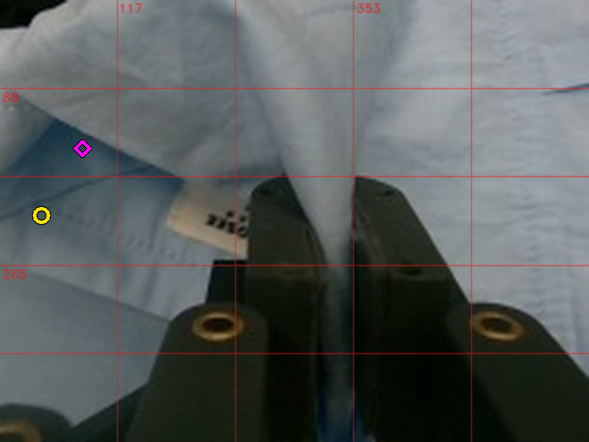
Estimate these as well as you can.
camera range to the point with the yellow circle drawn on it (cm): 12.8
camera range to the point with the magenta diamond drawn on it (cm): 13.3
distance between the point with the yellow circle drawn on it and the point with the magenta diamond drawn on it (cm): 1.7
